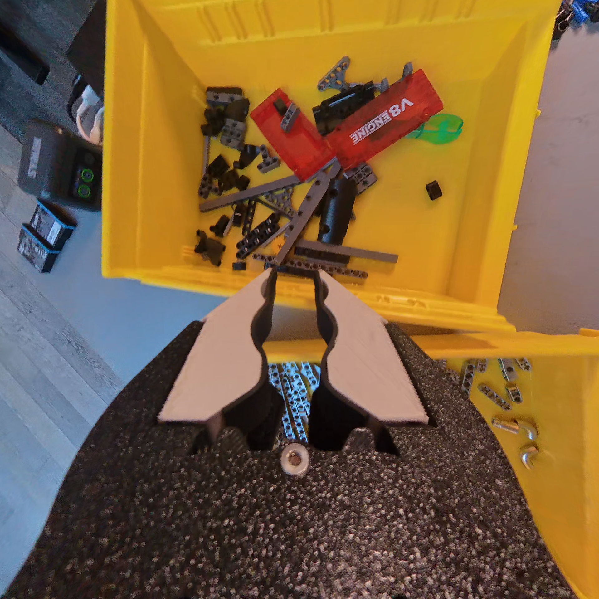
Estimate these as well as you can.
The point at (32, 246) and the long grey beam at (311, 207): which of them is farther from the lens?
the point at (32, 246)

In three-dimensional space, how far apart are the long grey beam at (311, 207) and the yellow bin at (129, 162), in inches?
6.0 inches

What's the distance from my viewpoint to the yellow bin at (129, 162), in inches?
7.9 inches

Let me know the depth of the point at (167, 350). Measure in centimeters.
8.3 centimeters

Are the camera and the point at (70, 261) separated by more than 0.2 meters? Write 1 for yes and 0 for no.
1

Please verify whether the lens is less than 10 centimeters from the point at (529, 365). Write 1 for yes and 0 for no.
0

